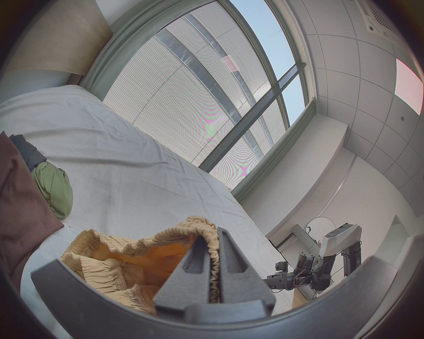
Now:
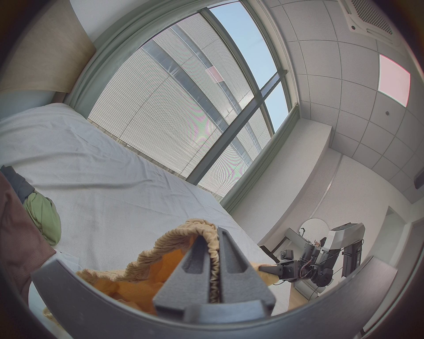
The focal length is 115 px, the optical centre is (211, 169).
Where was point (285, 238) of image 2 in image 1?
[292, 234]
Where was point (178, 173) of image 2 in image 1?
[189, 162]
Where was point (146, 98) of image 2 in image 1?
[161, 85]
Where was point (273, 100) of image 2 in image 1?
[290, 93]
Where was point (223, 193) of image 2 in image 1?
[232, 185]
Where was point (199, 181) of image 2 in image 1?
[210, 170]
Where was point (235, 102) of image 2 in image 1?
[249, 94]
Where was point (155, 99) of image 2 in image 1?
[170, 86]
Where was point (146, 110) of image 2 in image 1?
[161, 97]
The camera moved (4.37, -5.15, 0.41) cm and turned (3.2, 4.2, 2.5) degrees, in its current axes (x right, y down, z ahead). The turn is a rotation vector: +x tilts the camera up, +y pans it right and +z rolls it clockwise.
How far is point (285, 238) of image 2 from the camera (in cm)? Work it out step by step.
In image 1: (292, 234)
Lens distortion: too large to triangulate
Depth ≈ 180.0 cm
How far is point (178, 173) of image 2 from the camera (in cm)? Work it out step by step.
In image 1: (189, 162)
Lens distortion: small
Without the rotation = (189, 162) rotated by (-3.2, -4.2, -2.5) degrees = (180, 170)
Shift in y = 170 - 173 = -3 px, too small to triangulate
Depth ≈ 143.2 cm
